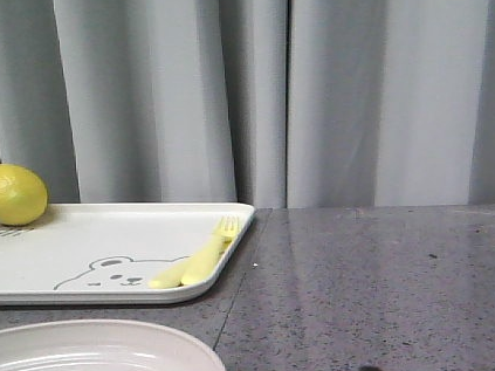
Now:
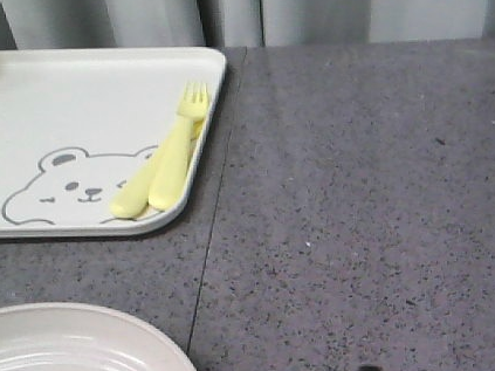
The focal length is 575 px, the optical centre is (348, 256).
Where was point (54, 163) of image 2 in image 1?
[103, 265]
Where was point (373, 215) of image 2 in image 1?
[375, 295]
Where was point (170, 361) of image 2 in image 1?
[192, 356]
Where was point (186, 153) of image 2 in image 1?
[215, 258]
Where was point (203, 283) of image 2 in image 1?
[222, 332]
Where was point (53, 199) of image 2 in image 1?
[99, 283]
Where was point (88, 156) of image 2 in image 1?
[132, 261]
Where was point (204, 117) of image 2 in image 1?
[232, 240]
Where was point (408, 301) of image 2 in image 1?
[405, 343]
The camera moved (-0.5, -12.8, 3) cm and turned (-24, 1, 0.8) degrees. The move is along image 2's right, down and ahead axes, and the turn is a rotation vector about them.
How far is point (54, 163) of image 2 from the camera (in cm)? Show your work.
Same point in image 1: (103, 265)
Lens distortion: small
Without the rotation = (103, 265) rotated by (24, -1, -0.8) degrees = (68, 14)
Disparity in y = 14 - 163 = -149 px
Pixels from centre = 14 - 256 = -242 px
Depth = (focal length * move down - pixels from centre * move ahead) / disparity = (575 * (-12.8) - (-242) * 3) / (-149) = (-7360 - (-726)) / (-149) = -6634 / (-149) = 44.5 cm
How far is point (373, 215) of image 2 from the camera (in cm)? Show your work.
Same point in image 1: (375, 295)
Lens distortion: small
Without the rotation = (375, 295) rotated by (24, -1, -0.8) degrees = (365, 45)
Disparity in y = 45 - 215 = -170 px
Pixels from centre = 45 - 256 = -211 px
Depth = (focal length * move down - pixels from centre * move ahead) / disparity = (575 * (-12.8) - (-211) * 3) / (-170) = (-7360 - (-633)) / (-170) = -6727 / (-170) = 39.6 cm
